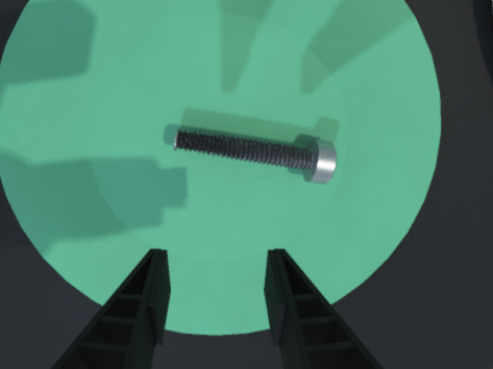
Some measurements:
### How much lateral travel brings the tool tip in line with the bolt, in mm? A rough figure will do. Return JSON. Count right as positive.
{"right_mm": 45}

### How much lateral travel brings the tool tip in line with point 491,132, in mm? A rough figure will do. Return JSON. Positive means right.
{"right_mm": 192}

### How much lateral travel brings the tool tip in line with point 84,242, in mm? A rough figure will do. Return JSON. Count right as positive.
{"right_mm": -80}

